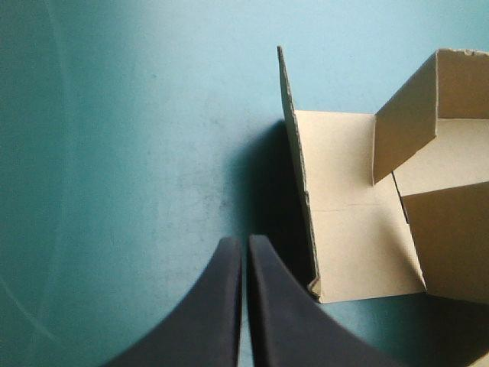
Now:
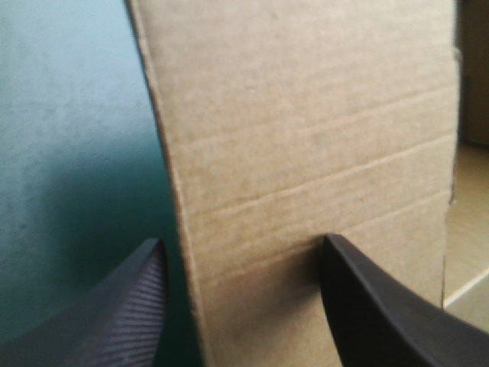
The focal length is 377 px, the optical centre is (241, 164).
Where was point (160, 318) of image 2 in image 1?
on the gripper
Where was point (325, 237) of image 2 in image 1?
on the gripper
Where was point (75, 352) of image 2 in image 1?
on the gripper
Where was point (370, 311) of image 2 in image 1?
on the gripper
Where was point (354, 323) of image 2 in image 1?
on the gripper
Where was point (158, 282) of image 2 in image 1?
on the gripper
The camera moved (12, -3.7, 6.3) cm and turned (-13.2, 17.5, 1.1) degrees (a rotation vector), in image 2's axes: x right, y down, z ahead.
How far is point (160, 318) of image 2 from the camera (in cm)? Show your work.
Same point in image 1: it moves with the camera, so can't triangulate
Estimated depth ≈ 11.1 cm
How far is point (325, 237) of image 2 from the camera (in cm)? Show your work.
Same point in image 1: it moves with the camera, so can't triangulate
Estimated depth ≈ 11.4 cm
